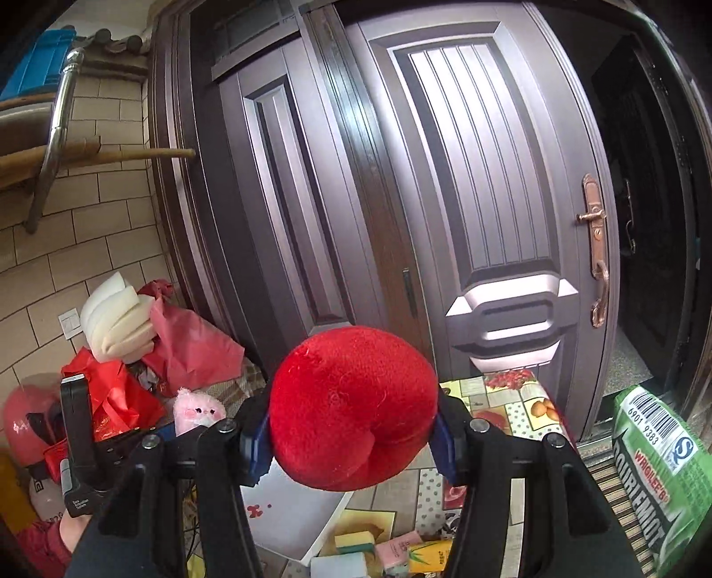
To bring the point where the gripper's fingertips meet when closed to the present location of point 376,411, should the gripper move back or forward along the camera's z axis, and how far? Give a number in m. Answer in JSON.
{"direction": "back", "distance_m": 0.050}

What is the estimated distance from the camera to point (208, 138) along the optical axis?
2.644 feet

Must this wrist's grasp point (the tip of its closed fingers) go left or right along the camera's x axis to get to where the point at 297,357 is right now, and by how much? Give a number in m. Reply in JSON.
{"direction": "left", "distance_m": 0.020}

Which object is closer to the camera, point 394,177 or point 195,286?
point 394,177

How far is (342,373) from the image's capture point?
0.084m

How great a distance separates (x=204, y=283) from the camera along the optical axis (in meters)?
0.911

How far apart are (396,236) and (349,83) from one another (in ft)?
1.748

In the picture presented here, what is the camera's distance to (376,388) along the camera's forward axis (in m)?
0.083

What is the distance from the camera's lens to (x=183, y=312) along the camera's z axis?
0.738m

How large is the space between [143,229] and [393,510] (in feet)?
4.197

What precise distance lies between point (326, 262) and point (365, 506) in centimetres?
77.5

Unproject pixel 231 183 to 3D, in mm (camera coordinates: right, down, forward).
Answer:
(-476, -462, 931)

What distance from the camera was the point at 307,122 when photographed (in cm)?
80.2

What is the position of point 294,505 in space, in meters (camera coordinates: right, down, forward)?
(-0.119, 0.416, 0.437)

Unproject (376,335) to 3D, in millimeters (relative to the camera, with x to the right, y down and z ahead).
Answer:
(8, 12, 96)

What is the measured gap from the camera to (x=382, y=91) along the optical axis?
2.312ft

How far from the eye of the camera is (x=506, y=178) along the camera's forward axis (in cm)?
70.3

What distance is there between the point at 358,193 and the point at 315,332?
1.908 feet

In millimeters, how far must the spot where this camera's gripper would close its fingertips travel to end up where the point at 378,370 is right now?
46

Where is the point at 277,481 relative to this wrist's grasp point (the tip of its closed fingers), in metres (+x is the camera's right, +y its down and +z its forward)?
(-0.172, 0.370, 0.377)

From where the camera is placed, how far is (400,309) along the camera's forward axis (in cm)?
81.0

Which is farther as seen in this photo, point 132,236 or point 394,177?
point 132,236

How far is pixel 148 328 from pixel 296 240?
0.599 metres

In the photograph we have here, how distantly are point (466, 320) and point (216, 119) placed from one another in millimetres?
1252

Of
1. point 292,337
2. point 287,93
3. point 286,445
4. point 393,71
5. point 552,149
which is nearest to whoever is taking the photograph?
point 286,445

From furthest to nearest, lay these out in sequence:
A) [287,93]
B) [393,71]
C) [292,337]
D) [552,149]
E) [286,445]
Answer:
[292,337] → [287,93] → [393,71] → [552,149] → [286,445]
